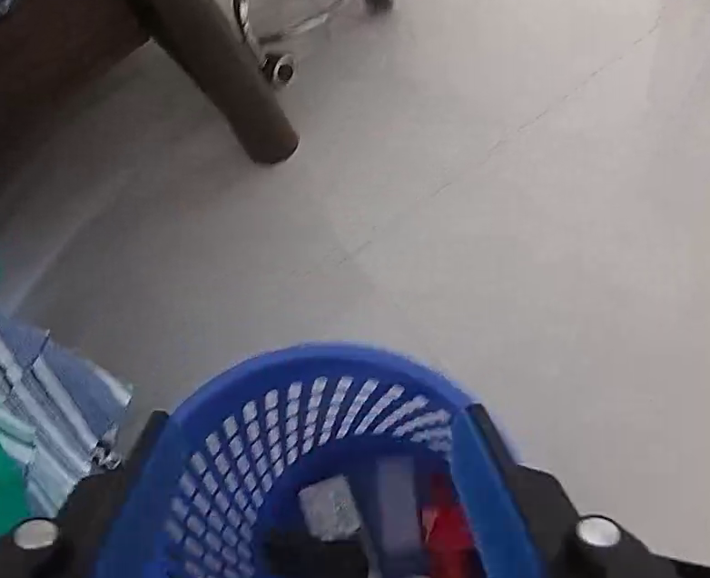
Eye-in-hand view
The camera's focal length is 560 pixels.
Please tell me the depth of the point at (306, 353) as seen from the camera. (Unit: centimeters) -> 34.6cm
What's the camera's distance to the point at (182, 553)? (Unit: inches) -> 14.0in
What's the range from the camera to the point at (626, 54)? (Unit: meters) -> 0.713m
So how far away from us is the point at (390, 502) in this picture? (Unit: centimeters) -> 46.9cm
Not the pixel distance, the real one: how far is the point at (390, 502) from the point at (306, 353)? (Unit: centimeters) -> 20.3cm
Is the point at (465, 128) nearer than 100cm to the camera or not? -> Yes
